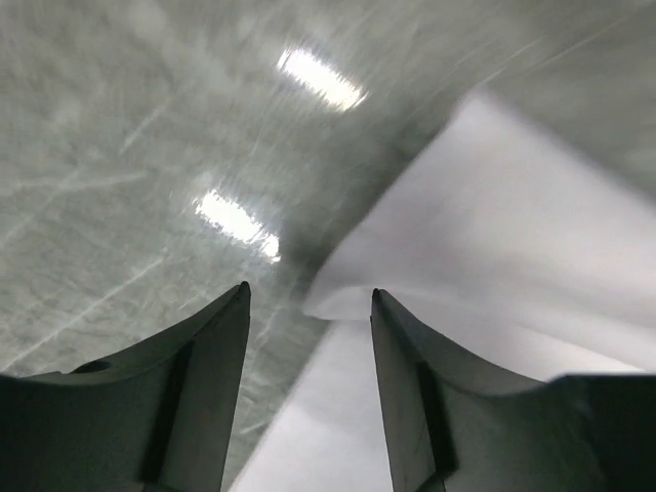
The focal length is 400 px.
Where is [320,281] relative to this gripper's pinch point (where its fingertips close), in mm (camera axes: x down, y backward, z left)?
(-3, -37, -3)

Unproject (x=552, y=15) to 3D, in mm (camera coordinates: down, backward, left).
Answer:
(-88, -149, -85)

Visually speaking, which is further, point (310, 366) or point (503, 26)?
point (310, 366)

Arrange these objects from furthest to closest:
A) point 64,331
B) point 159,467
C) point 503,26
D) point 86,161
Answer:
1. point 64,331
2. point 86,161
3. point 503,26
4. point 159,467

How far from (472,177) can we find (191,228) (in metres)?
0.126

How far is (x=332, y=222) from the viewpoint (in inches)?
7.01

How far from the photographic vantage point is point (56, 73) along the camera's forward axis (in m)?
0.170

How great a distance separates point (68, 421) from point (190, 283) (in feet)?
0.477

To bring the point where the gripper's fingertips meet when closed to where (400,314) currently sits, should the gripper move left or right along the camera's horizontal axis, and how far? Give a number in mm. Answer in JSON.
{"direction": "right", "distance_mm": 27}

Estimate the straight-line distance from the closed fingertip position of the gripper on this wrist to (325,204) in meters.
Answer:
0.046

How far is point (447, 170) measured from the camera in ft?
0.550

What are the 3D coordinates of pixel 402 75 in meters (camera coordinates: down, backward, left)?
(-0.069, -0.159, -0.030)

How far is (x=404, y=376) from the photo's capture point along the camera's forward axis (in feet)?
0.296

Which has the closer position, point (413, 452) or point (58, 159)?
point (413, 452)

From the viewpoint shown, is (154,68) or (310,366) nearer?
(154,68)

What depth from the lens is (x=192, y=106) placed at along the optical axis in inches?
6.67

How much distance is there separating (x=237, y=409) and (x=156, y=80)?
0.534 ft

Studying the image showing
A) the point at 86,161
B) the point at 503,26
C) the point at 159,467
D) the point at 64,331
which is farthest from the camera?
the point at 64,331

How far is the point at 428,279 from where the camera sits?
18.1 cm

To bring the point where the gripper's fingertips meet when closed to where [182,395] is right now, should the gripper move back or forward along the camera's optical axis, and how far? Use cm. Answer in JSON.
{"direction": "back", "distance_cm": 6.6}

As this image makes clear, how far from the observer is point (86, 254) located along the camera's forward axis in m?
0.193

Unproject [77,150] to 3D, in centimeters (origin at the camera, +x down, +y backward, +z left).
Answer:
(-4.4, -17.9, 11.2)

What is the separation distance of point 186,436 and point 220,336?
30mm

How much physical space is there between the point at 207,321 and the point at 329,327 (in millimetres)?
94

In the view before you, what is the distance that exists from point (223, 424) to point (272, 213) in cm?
9.2

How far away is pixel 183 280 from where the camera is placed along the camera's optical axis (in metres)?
0.192

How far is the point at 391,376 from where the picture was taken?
0.355 ft
